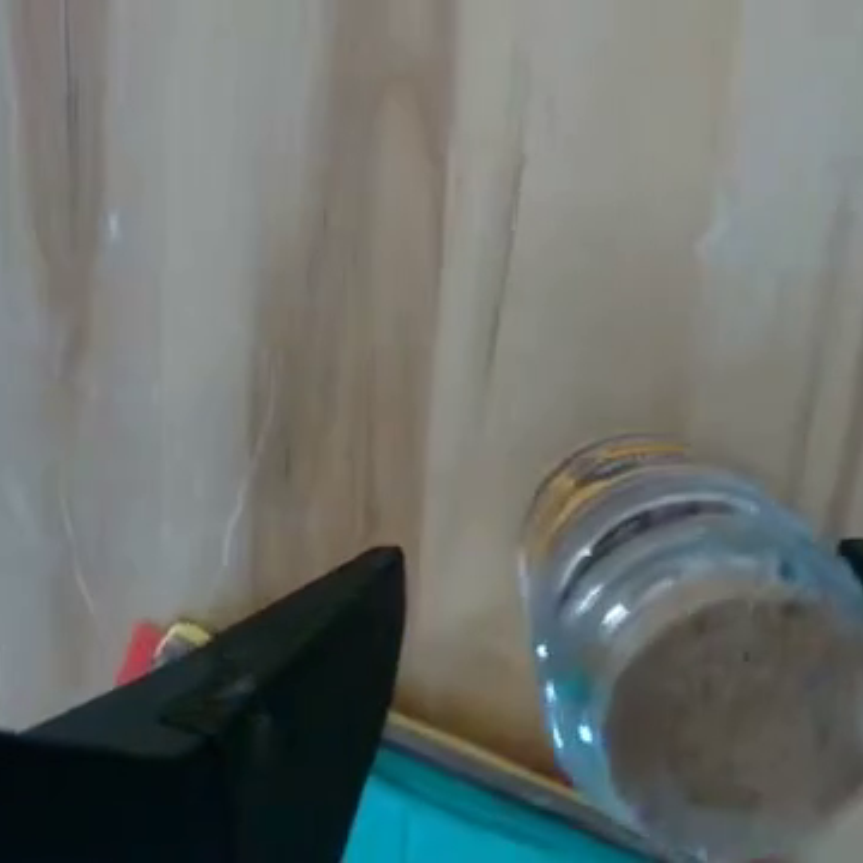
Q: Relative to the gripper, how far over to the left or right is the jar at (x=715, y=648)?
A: 0.8 cm right
